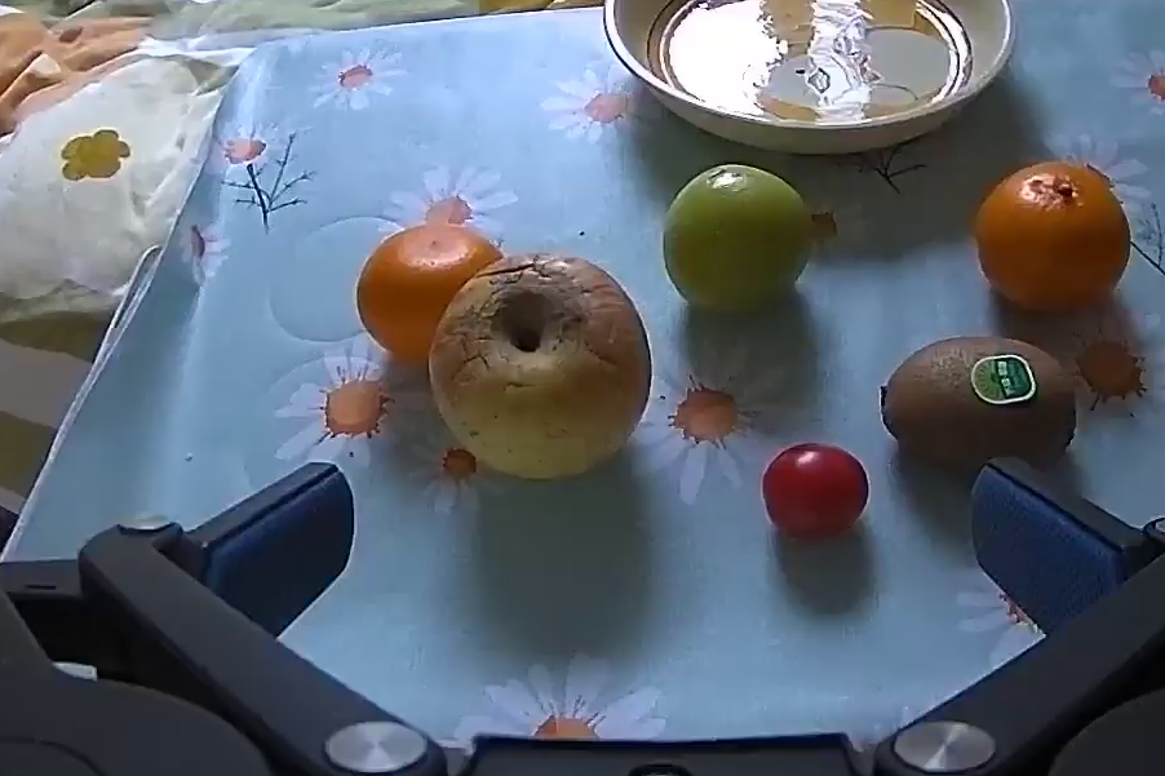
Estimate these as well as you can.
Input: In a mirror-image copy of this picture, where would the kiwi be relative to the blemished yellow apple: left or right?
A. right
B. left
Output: B
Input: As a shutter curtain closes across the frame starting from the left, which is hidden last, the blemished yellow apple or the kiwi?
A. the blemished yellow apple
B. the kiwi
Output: B
